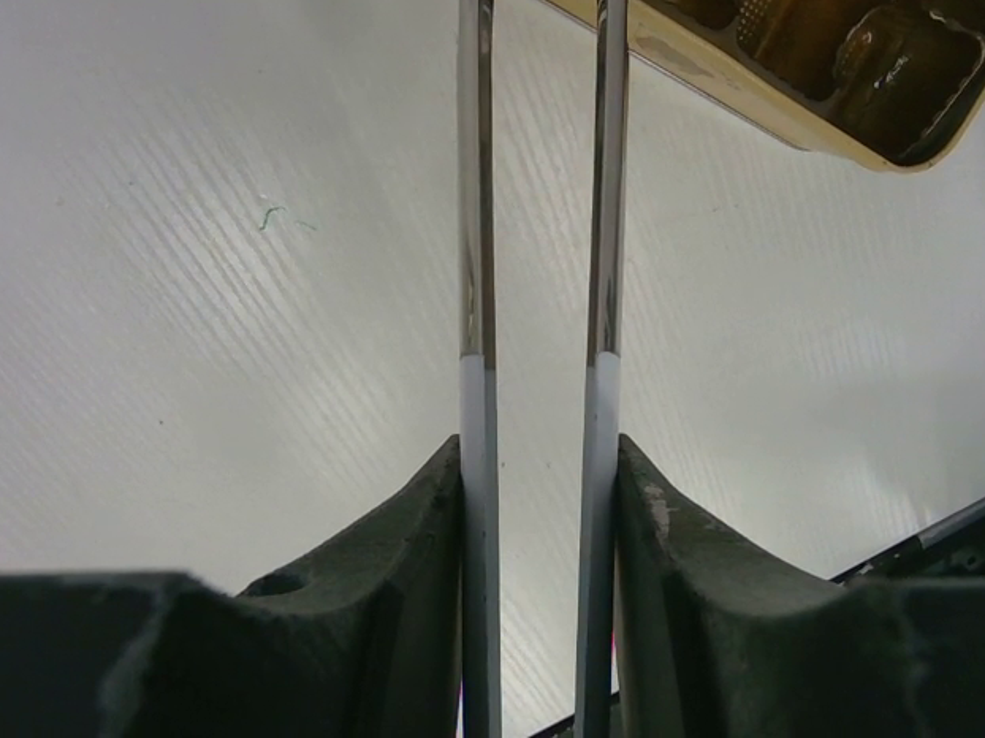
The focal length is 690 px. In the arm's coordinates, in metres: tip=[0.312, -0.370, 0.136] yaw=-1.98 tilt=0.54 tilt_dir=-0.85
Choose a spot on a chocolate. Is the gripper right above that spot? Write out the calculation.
Chocolate: pixel (802, 13)
Going straight down, the gripper lands at: (463, 289)
Gap right in the image ≈ 0.112 m
Gap up in the image ≈ 0.093 m
Image right, in the arm's axes = (cos(yaw), sin(yaw)) = (cos(-1.98), sin(-1.98)) = (-0.398, -0.917)
Image up, in the arm's axes = (-sin(yaw), cos(yaw)) = (0.917, -0.398)
Move = gap right * image right + gap up * image up = 0.112 * (-0.398, -0.917) + 0.093 * (0.917, -0.398) = (0.041, -0.140) m
Goal = tip + move = (0.312, -0.370) + (0.041, -0.140) = (0.353, -0.510) m
Distance to move = sqrt(0.041^2 + (-0.140)^2) = 0.146 m
Lined up (within 0.02 m)? 0.146 >= 0.02, so no
